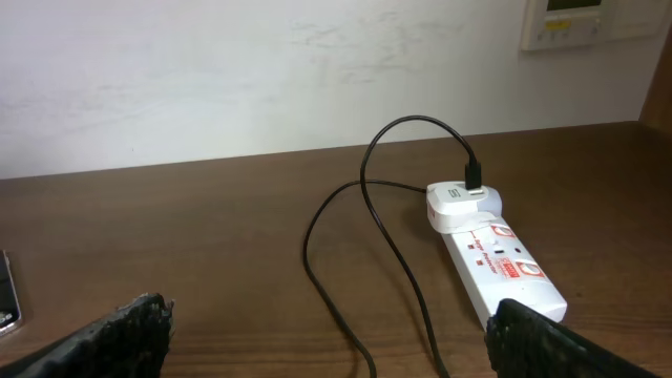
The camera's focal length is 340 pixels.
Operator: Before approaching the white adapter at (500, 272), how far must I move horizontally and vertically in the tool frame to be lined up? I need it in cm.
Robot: 14 centimeters to the right; 12 centimeters down
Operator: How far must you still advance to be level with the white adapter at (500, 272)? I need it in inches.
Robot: 7 inches
